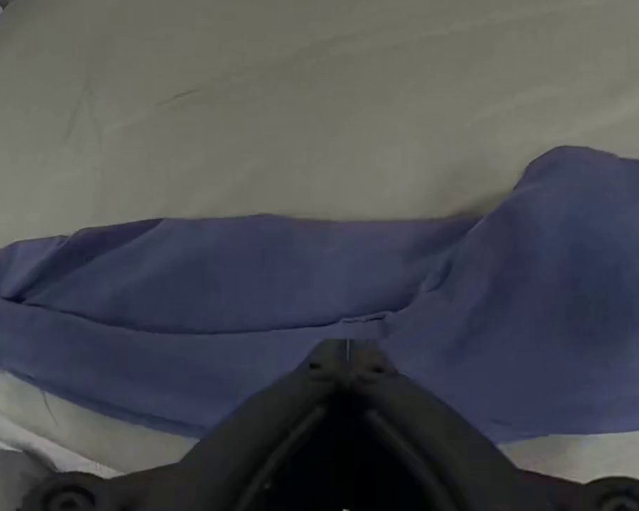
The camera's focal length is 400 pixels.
Identify whichever of the spot at pixel <484, 183> and the shirt at <593, 286> lies farther from the camera.

the spot at pixel <484, 183>

does the spot at pixel <181, 485> exceed 3 cm in distance from the camera
Reply YES or NO.

YES

The spot at pixel <113, 453> and the spot at pixel <445, 53>: which is further from the camera?

the spot at pixel <445, 53>

Let me know the depth of the spot at pixel <121, 127>. A rough figure will do.

37 cm

Work out how far the spot at pixel <324, 128> is from the camera's viewpoint. A rough figure will do.

29 cm

